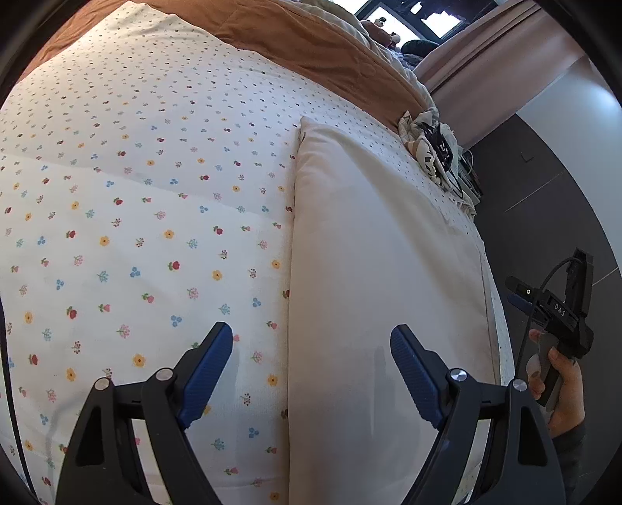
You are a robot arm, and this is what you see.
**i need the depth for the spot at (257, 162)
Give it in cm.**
22.8 cm

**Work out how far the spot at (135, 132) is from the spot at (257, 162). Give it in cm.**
13.5 cm

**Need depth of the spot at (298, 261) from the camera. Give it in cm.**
17.5 cm

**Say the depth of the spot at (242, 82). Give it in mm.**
297 mm

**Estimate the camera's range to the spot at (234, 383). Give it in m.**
0.124 m

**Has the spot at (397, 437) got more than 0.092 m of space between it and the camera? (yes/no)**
yes

